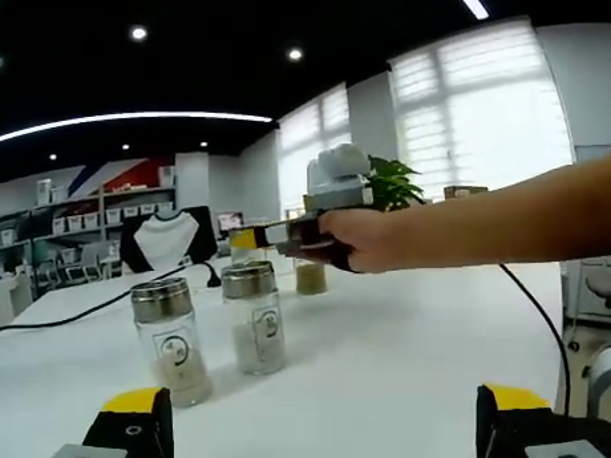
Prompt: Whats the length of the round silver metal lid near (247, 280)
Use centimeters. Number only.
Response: 4.0

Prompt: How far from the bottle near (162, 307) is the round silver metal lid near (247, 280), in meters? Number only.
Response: 0.068

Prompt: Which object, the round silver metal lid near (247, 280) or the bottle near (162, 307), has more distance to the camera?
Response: round silver metal lid

